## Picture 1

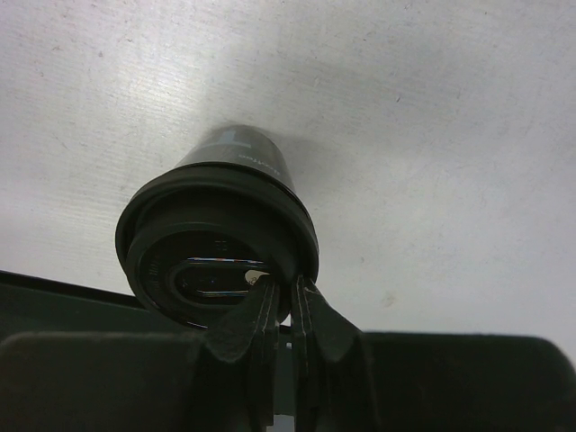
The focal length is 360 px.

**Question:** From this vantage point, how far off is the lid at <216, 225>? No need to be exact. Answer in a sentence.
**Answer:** As far as I can tell, the lid at <216, 225> is 12 cm from the camera.

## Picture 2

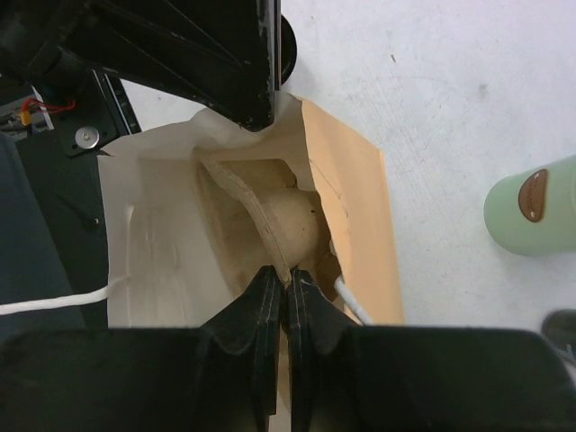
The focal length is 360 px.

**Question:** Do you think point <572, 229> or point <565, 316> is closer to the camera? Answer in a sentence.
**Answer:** Of the two, point <572, 229> and point <565, 316>, the one nearest the camera is point <572, 229>.

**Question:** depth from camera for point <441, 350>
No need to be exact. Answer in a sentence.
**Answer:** The range from the camera to point <441, 350> is 3 cm.

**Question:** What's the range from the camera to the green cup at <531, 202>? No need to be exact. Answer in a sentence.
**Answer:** The depth of the green cup at <531, 202> is 37 cm.

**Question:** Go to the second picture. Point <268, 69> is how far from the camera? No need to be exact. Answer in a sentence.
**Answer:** From the lens, point <268, 69> is about 12 cm away.

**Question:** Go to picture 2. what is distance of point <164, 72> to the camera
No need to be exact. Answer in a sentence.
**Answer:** Relative to the camera, point <164, 72> sits at a depth of 12 cm.

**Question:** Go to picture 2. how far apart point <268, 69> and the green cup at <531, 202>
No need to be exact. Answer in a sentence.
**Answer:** The actual distance between point <268, 69> and the green cup at <531, 202> is close to 37 cm.

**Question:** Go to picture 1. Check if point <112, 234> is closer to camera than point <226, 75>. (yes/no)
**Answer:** no

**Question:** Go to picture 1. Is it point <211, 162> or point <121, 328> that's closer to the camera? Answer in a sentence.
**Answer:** Of point <211, 162> and point <121, 328>, the one in front from the camera's view is point <211, 162>.

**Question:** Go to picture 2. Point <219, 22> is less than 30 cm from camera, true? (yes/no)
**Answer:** yes

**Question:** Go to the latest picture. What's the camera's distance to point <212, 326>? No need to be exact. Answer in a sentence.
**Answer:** The distance between the lens and point <212, 326> is 8 cm.

